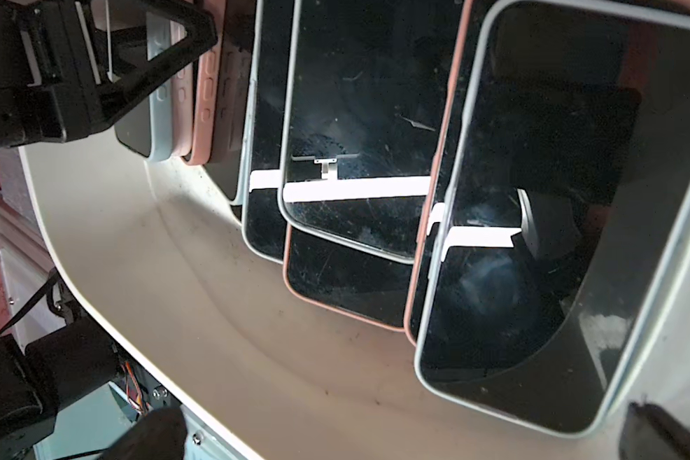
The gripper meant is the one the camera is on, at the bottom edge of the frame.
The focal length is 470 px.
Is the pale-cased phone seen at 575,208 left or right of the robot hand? Right
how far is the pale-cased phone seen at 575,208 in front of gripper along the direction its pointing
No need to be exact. Approximately 8 centimetres
